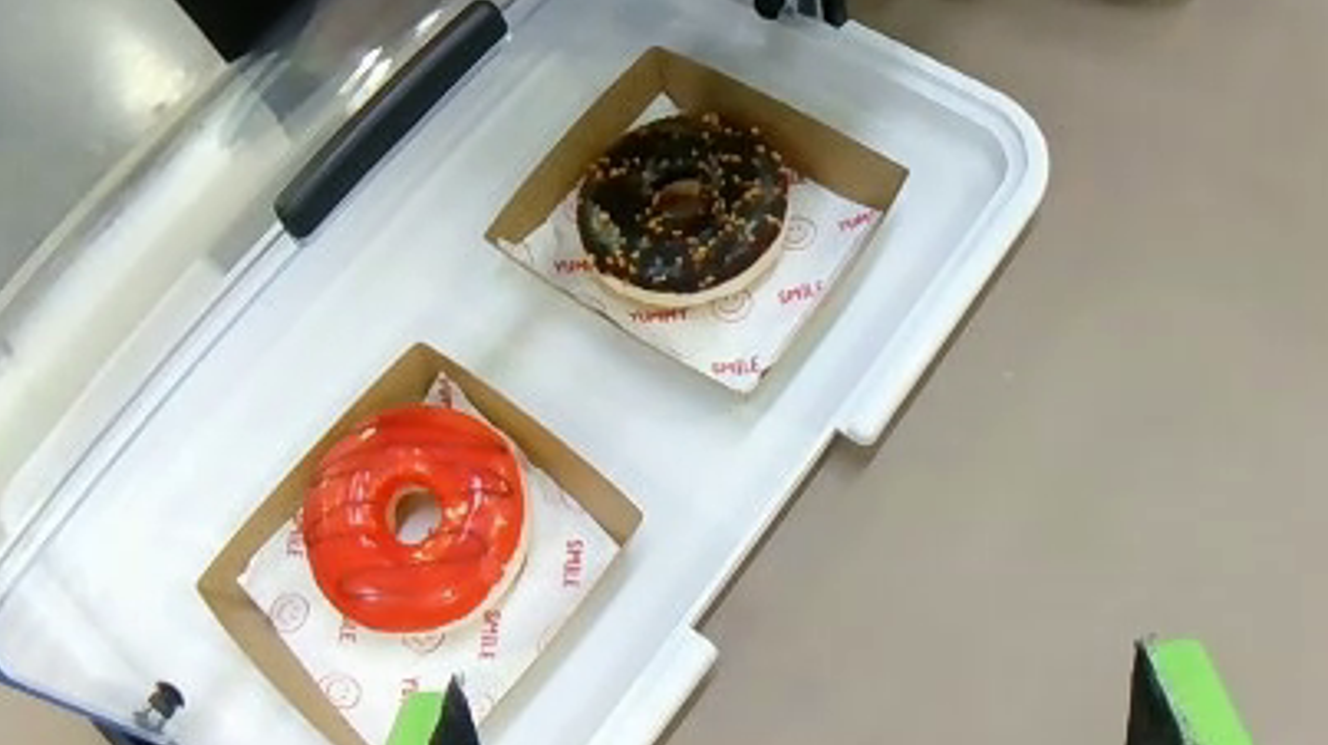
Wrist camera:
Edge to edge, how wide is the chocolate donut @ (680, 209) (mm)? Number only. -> 91
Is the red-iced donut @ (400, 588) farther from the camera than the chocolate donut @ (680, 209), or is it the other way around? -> chocolate donut
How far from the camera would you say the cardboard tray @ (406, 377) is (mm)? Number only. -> 484
